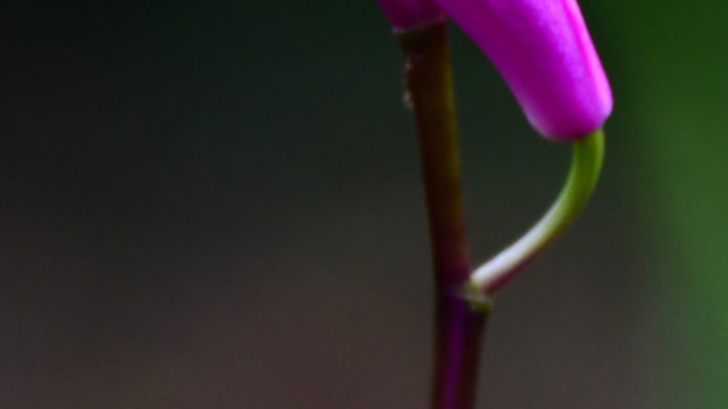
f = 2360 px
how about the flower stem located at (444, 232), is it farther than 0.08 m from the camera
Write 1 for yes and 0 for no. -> 1
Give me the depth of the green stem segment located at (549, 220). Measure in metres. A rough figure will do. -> 0.15 m
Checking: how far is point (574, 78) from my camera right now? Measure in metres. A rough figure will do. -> 0.15 m
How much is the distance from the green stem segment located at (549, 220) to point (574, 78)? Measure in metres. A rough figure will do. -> 0.01 m
